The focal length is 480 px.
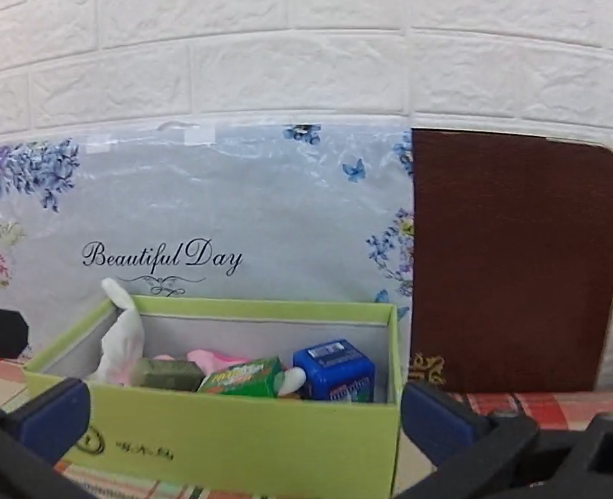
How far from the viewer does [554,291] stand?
0.413 meters

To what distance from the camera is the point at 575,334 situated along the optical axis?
41.9 centimetres

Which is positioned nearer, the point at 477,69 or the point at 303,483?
the point at 303,483

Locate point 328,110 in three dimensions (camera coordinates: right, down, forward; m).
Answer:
(0.021, -0.124, 0.426)

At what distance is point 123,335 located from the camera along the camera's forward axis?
0.412m

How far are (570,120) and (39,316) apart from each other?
60.0cm

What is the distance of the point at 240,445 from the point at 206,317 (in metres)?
0.172

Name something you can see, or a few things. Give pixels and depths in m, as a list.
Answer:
- lime-green open box [255,448]: 0.302 m
- brown board [511,259]: 0.413 m
- white cloth [120,342]: 0.402 m
- blue box [334,371]: 0.388 m
- olive block [167,374]: 0.378 m
- green packet [243,377]: 0.354 m

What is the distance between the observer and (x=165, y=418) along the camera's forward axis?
305 millimetres

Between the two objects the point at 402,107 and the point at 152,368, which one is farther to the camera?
the point at 402,107

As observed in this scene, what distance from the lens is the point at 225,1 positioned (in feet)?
1.343

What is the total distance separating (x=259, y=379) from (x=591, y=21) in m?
0.436

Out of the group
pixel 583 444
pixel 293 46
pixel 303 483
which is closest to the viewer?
pixel 583 444

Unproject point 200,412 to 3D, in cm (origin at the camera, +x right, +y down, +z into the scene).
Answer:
(-6.7, 10.6, 29.9)

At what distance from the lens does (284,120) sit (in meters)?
0.434

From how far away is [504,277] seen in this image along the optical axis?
0.417 meters

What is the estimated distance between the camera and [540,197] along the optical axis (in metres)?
0.396

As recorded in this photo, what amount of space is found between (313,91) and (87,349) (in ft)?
1.023
